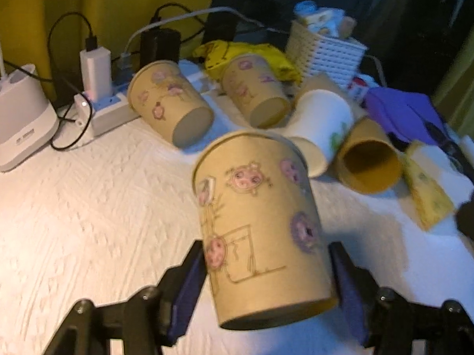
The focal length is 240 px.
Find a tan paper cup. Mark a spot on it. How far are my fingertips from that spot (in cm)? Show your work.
Where the fingertips would meet: pixel (265, 249), depth ≈ 13.1 cm
Tan paper cup: pixel (268, 264), depth ≈ 9.0 cm
Forward = object depth - fingertip depth = 9.0 - 13.1 = -4.1 cm
Right of the fingertips ≈ 0.1 cm
Down from the fingertips ≈ -0.5 cm
Distance = sqrt(forward^2 + right^2 + down^2) = sqrt((-4.1)^2 + 0.1^2 + (-0.5)^2) = 4.1 cm
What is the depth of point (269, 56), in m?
0.313
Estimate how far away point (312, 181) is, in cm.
25.3
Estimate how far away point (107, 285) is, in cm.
13.4
